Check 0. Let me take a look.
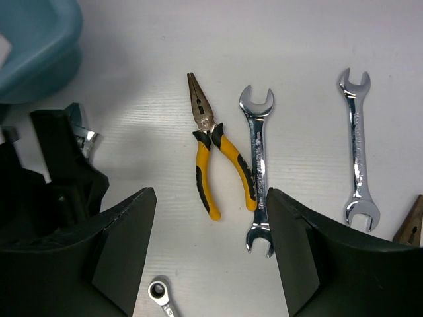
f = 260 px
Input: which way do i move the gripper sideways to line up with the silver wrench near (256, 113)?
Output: Right.
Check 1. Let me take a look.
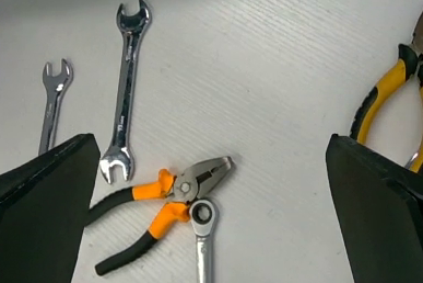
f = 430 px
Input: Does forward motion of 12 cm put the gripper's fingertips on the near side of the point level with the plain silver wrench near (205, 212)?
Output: No.
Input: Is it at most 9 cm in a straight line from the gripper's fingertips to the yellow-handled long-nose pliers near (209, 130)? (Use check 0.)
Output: No.
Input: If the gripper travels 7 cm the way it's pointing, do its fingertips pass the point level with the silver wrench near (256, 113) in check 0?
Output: No.
